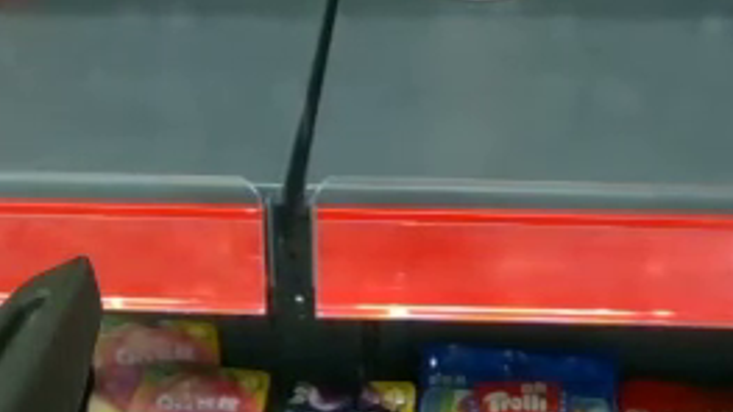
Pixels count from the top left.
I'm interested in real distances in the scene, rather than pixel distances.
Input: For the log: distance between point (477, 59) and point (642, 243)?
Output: About 12.7 centimetres, straight-line.
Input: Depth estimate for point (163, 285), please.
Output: 33.2 centimetres.
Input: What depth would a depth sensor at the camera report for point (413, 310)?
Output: Estimated at 32.5 centimetres.
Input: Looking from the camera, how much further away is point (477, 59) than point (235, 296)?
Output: It's 7.5 centimetres deeper.
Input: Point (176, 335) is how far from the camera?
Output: The camera is 79.6 centimetres from point (176, 335).
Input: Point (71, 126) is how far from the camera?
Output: I'd estimate 37.0 centimetres.
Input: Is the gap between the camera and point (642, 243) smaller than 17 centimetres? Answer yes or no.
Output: No
